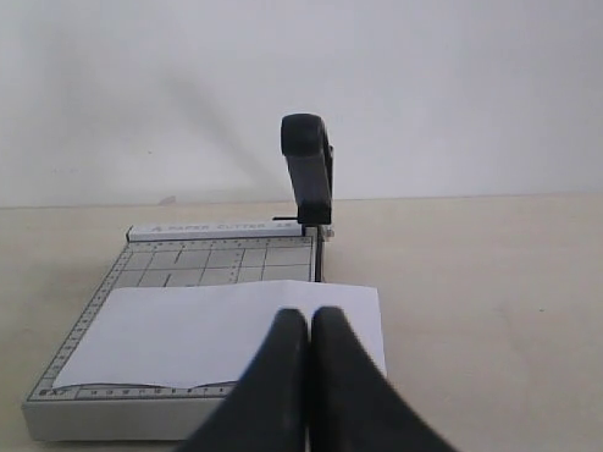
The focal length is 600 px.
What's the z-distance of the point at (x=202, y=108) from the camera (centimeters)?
66.1 cm
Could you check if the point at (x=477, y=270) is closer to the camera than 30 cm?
no
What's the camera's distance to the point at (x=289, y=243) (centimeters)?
54.1 cm
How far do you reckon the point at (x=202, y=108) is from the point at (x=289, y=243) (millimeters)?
214 mm
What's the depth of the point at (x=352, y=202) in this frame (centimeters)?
69.6 cm
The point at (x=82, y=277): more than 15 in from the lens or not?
yes
